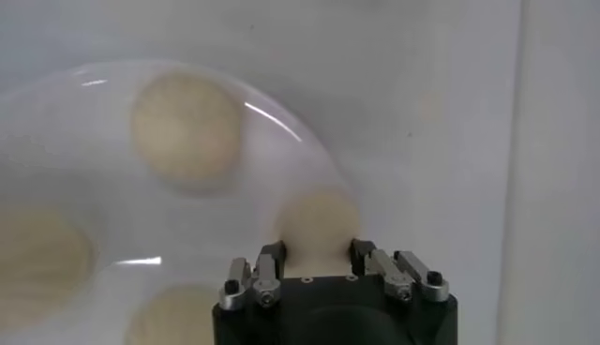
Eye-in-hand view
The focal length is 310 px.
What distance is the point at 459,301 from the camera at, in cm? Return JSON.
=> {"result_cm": 36.2}
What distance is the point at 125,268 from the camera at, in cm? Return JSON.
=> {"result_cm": 25.8}
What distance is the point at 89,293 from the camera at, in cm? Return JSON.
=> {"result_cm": 23.4}
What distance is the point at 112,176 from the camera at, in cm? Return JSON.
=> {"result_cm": 24.2}
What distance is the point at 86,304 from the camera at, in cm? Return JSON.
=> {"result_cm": 23.3}
